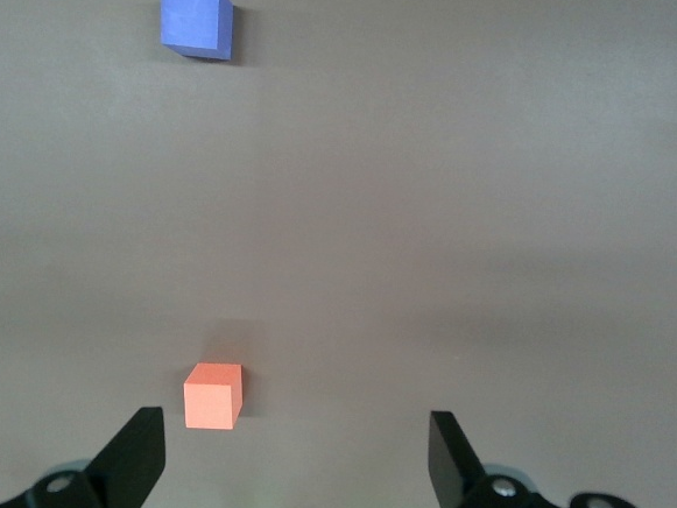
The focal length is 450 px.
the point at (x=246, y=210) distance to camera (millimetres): 568
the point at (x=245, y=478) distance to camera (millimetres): 663
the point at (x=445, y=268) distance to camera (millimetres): 586
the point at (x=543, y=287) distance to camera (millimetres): 593
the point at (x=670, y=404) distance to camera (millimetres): 634
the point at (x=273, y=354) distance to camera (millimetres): 615
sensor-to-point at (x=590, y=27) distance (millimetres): 519
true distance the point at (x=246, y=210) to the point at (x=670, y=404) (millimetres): 643
